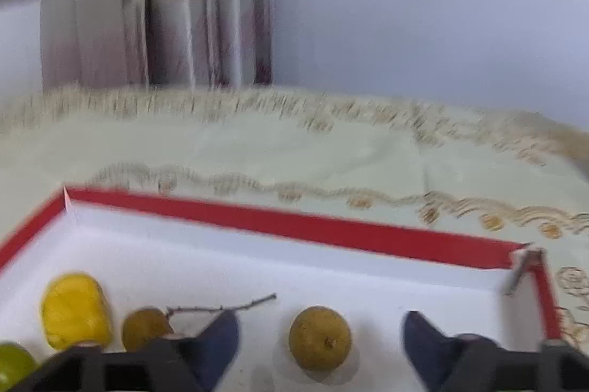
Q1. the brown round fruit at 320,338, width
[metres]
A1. 0.03 metres

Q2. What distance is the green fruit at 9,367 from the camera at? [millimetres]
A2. 132 millimetres

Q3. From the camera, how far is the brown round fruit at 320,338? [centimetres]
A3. 17 centimetres

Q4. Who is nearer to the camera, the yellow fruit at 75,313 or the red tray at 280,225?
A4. the yellow fruit

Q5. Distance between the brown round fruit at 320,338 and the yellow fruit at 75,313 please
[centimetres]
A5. 12 centimetres

